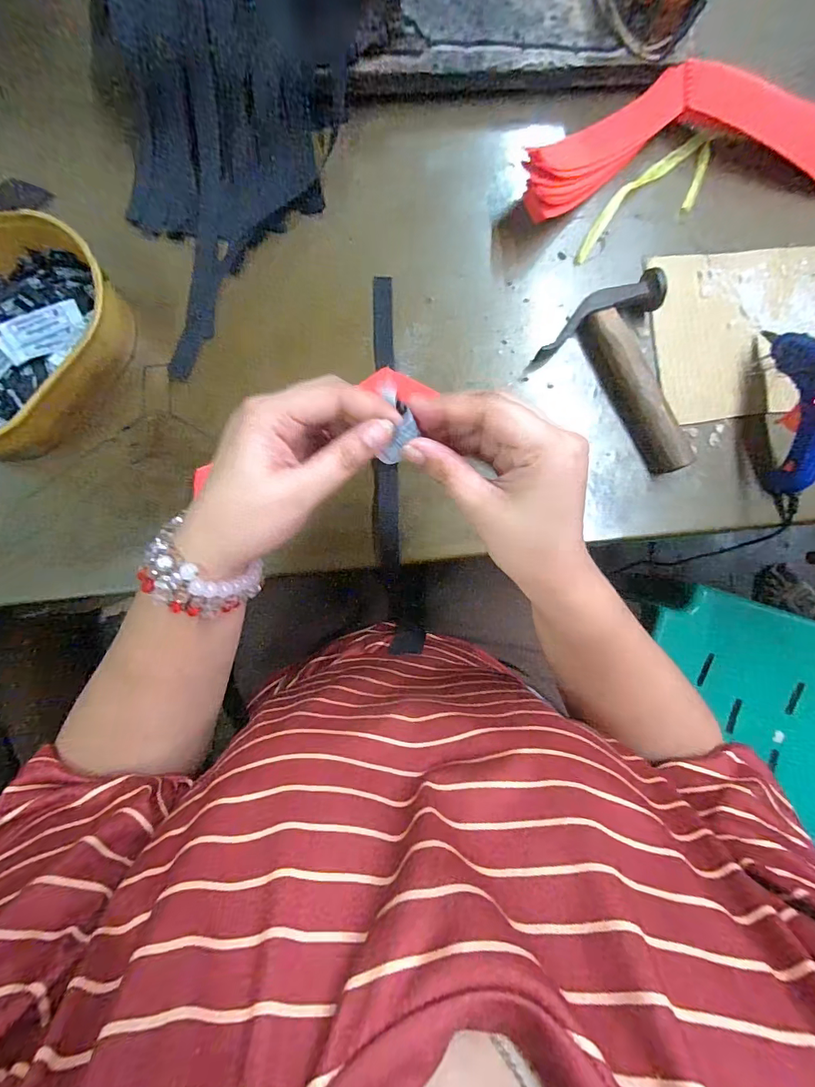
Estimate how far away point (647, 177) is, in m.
0.394
